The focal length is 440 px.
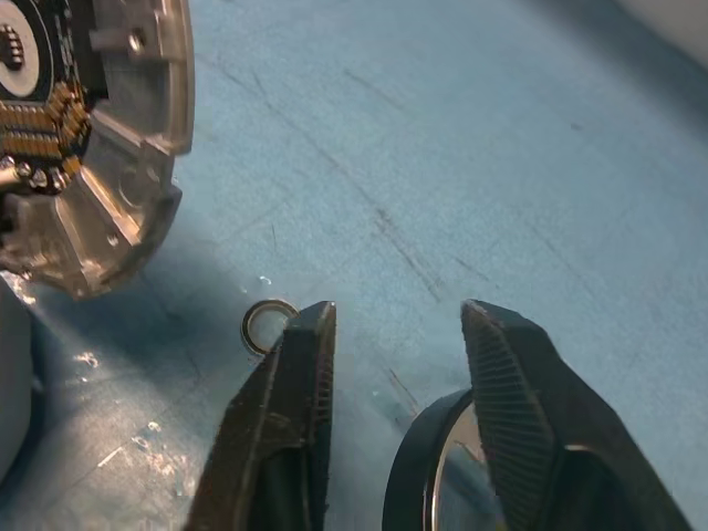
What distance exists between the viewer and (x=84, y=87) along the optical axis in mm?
82

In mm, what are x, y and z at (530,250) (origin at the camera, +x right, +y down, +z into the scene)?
(88, -8, 215)

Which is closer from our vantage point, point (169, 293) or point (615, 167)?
point (169, 293)

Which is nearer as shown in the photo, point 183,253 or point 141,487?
point 141,487

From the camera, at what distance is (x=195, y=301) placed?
5.90 inches

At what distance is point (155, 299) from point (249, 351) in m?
0.036

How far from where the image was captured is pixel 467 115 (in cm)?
25.2

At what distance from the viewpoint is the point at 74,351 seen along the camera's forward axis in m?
0.131

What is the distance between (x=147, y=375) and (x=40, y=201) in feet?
0.205

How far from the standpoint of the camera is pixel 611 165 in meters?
0.275

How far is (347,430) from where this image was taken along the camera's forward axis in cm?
14.5

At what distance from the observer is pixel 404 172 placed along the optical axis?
0.699 feet

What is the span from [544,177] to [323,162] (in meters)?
0.131

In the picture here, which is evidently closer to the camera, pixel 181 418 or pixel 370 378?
pixel 181 418

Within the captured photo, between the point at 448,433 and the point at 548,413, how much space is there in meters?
0.054

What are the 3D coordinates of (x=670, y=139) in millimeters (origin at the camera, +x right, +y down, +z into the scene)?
(232, -92, 315)

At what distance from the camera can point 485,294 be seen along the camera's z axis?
19.2 cm

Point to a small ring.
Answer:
[266,325]
